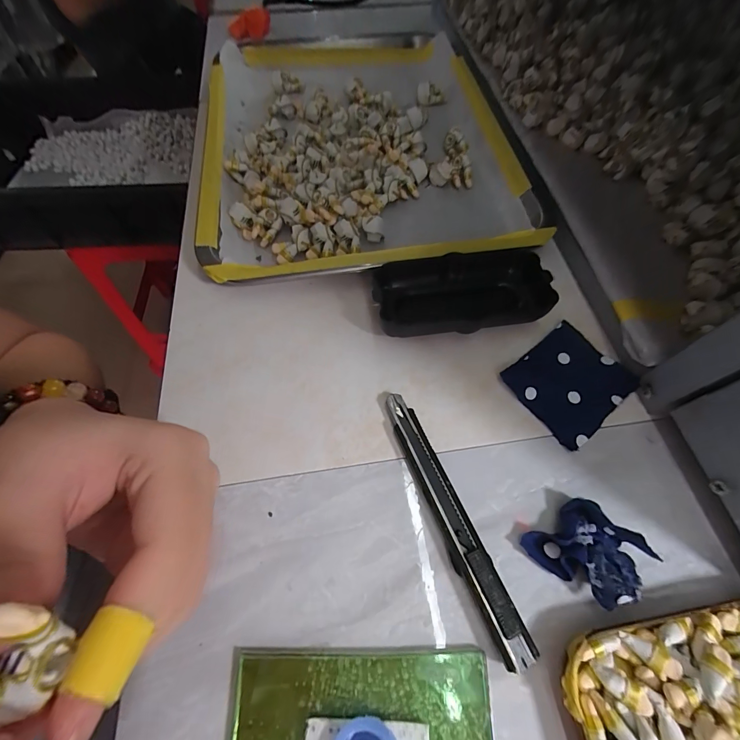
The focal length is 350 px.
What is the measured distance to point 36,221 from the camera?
0.579m

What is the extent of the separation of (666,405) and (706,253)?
11.4 cm

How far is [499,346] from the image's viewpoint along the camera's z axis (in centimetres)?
22.3

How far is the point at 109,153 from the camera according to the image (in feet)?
2.470

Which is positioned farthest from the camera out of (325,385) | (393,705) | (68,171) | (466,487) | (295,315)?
(68,171)

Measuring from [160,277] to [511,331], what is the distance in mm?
1207

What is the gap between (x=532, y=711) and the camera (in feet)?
0.476

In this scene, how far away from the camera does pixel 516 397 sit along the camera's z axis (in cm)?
21.1

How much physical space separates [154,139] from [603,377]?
0.927 m

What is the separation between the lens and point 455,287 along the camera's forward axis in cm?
24.0

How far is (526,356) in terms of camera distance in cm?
22.3

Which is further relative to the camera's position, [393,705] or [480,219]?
[480,219]

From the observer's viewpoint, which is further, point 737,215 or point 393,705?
point 737,215

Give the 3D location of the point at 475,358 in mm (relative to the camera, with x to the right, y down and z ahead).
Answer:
(67, -8, 221)

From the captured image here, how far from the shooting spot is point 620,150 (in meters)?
0.277

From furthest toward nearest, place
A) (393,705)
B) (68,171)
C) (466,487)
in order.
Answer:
(68,171) > (466,487) > (393,705)

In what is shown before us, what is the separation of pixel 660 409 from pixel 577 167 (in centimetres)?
21.1

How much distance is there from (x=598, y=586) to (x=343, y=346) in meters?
0.180

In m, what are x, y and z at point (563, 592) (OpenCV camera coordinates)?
(0.092, 0.106, 0.165)

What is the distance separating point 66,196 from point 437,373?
0.665 meters

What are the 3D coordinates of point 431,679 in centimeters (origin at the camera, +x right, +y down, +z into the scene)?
(2.6, 13.1, 14.7)

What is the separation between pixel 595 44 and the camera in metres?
0.306
